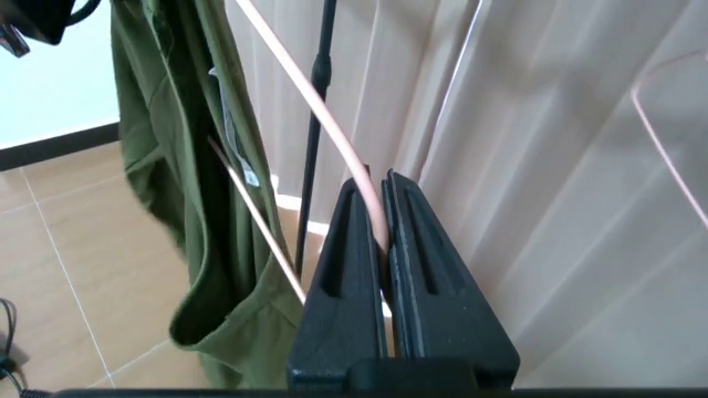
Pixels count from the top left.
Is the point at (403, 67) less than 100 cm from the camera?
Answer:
yes
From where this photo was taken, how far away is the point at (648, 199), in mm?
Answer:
535 mm
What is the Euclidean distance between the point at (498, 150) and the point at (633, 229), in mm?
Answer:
244 mm
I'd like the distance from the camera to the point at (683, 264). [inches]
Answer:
21.6 in
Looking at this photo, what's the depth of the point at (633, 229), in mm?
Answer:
570 mm
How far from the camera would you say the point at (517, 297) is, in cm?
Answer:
79.9 cm
